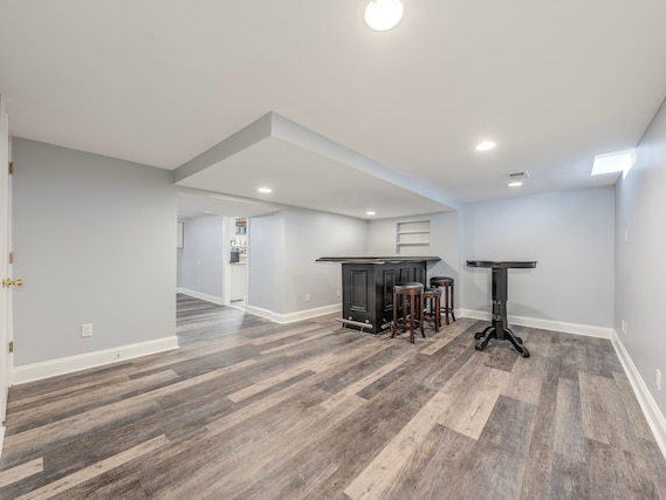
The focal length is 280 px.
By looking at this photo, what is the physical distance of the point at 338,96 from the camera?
5.90 ft

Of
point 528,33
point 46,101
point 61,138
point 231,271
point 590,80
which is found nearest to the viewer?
point 528,33

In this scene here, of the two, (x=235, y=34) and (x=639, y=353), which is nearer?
(x=235, y=34)

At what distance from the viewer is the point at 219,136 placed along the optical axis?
2.49 meters

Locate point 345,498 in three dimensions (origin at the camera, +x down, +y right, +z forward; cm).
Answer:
(121, 7, 135)

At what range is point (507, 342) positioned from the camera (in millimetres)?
3613

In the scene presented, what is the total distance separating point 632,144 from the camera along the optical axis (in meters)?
2.37

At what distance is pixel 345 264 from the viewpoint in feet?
15.0

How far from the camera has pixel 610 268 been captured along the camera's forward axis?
12.2 ft

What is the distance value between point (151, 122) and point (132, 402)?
7.35 ft

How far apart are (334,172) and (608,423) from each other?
9.83 ft

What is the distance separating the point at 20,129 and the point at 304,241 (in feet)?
11.8

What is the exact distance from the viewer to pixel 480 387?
7.95 ft

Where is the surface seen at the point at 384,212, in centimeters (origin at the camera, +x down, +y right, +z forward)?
(-75, 104, 544)

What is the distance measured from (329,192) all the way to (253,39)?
2.52 meters

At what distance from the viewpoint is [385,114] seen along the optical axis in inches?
78.8

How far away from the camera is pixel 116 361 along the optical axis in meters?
3.07

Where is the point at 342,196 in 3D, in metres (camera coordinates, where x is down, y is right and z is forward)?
(-0.79, 0.15, 4.04)

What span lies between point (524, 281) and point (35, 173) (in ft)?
20.8

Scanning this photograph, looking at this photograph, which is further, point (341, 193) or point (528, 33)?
point (341, 193)

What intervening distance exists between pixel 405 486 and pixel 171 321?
3.17m

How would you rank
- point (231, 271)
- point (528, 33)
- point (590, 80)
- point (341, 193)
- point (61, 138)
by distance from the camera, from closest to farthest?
1. point (528, 33)
2. point (590, 80)
3. point (61, 138)
4. point (341, 193)
5. point (231, 271)

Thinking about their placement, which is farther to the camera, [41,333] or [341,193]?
[341,193]
